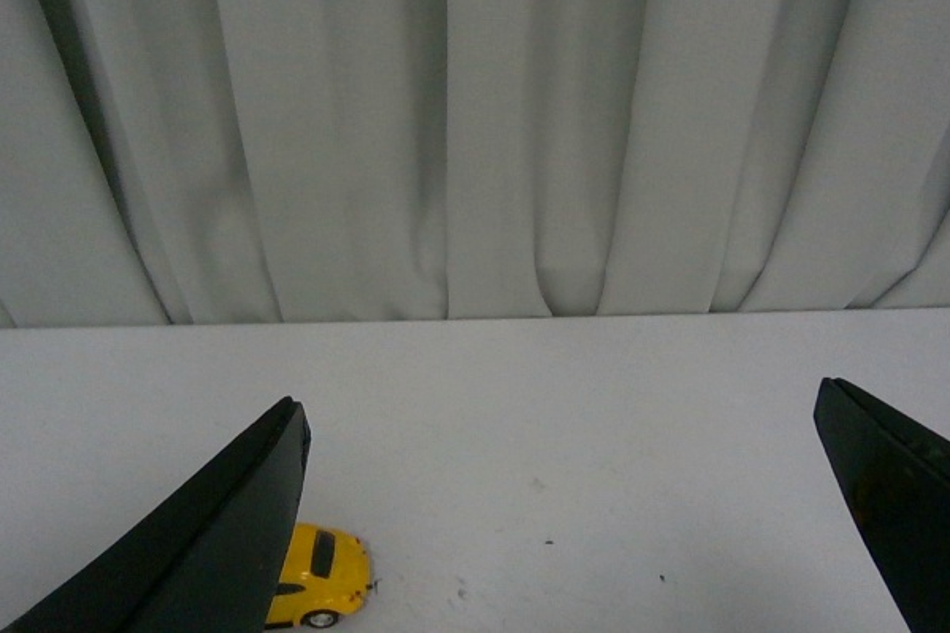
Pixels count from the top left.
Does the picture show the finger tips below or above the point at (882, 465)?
above
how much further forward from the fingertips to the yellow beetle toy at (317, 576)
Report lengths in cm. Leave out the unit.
11.9
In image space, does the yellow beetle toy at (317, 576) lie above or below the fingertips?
below
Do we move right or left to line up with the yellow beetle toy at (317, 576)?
left
